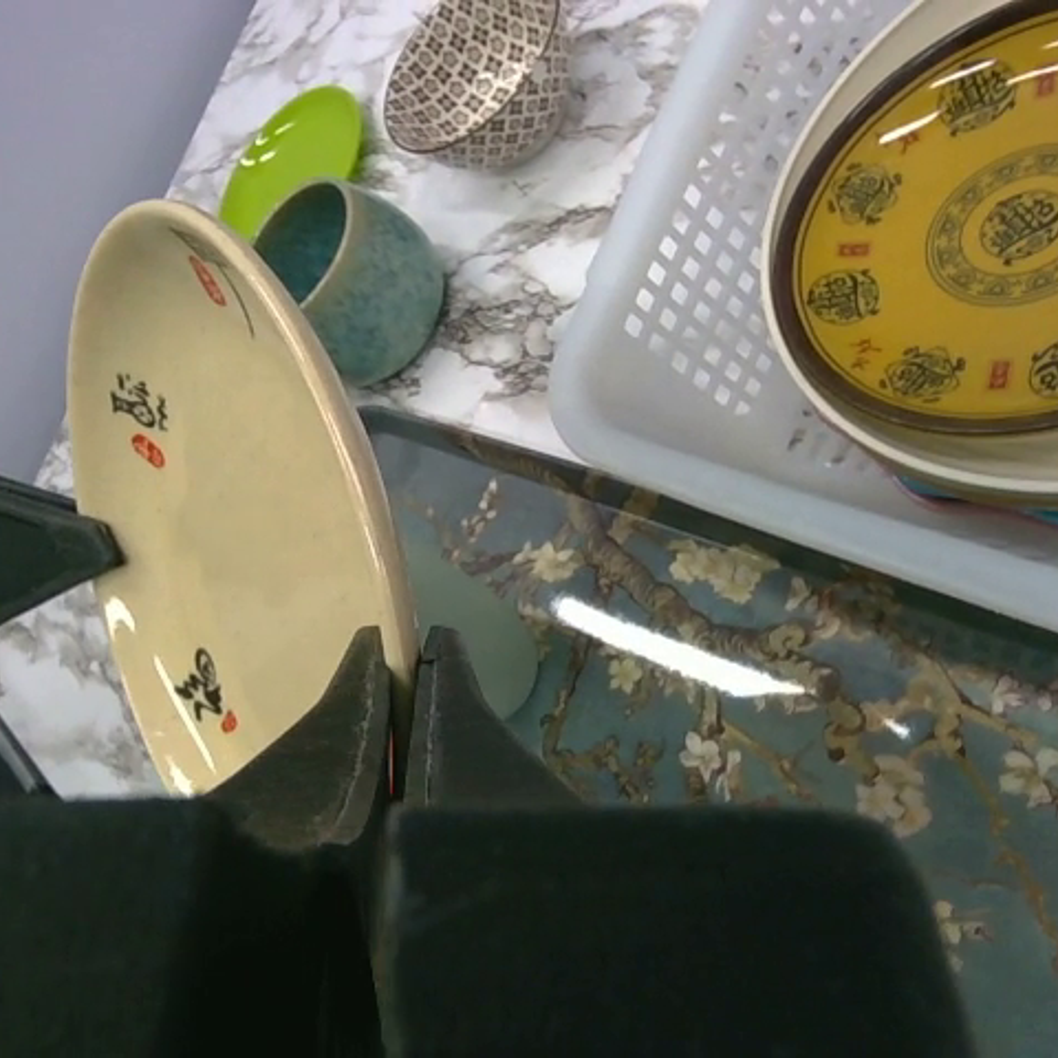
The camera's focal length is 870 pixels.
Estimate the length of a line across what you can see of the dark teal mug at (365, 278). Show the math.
True size ≈ 11.5 cm
Opposite edges: (302, 186), (416, 353)
Size in the image = √((416 − 302)² + (353 − 186)²) = 202 px
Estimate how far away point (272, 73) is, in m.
0.735
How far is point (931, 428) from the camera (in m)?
0.254
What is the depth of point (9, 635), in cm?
73.0
